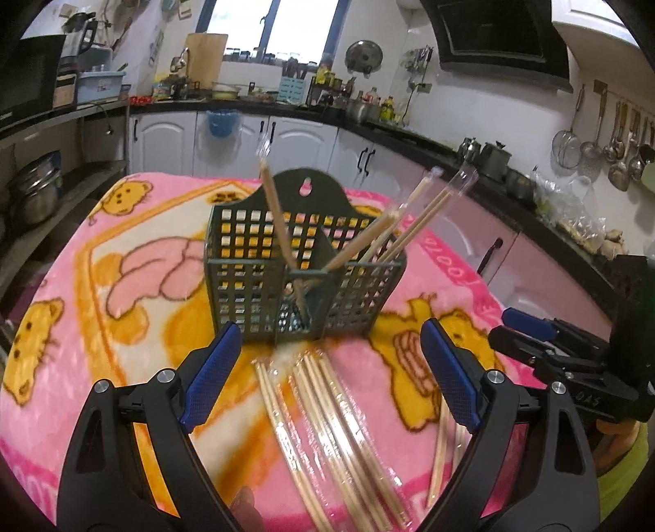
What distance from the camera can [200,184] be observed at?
21.29 inches

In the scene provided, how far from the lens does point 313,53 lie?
148.8 cm

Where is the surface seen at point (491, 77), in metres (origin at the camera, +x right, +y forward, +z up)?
(0.887, 0.864, 0.986)

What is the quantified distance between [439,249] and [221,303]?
494mm

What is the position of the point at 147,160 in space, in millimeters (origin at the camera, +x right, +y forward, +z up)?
(-1043, 1110, 581)

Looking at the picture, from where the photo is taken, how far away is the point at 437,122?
1.302 meters

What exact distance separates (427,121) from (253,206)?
1.618 m

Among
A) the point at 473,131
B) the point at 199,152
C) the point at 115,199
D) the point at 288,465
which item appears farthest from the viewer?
the point at 199,152

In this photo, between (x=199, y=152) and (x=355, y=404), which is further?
(x=199, y=152)

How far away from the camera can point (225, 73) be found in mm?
1353

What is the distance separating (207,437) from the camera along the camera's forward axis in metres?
0.151

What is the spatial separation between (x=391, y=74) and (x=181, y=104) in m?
1.609

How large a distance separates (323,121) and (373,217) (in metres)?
1.285

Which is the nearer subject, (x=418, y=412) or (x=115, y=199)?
(x=418, y=412)

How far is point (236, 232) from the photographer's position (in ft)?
0.803

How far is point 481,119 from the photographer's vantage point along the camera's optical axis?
3.295 ft

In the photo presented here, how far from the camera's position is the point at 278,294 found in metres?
0.211

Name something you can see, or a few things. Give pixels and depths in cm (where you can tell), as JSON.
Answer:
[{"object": "dark green slotted utensil holder", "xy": [305, 266]}, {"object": "pink cartoon blanket", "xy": [122, 254], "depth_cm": 28.8}]
